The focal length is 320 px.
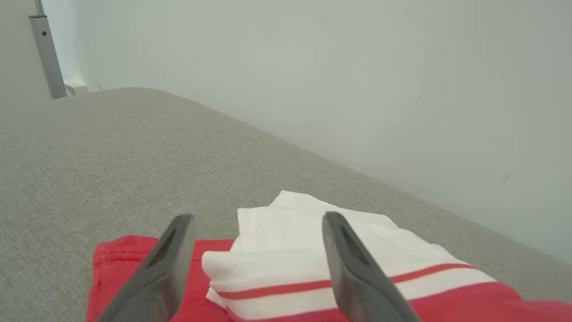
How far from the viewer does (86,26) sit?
3.059 ft

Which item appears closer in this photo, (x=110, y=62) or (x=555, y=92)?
(x=555, y=92)

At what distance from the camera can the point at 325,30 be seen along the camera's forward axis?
1.721ft

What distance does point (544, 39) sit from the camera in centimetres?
37.7

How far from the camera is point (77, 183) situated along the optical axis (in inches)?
10.34

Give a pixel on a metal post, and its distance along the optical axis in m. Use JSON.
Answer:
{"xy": [44, 38], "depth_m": 0.882}

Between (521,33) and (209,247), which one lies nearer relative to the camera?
(209,247)

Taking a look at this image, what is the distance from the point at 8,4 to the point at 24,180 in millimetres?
836

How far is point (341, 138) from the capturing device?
0.55 m

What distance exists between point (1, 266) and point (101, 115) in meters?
0.25

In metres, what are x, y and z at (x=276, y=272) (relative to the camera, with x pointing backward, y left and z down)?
(-0.142, 0.004, 0.051)

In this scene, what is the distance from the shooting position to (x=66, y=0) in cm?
95.9

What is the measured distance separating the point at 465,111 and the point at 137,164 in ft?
1.32

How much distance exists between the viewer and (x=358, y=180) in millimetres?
323

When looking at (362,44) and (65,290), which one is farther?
(362,44)

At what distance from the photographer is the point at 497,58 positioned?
406 millimetres

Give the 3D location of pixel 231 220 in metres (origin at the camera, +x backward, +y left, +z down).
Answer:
(-0.237, 0.041, 0.044)

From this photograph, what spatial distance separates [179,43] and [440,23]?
516 mm
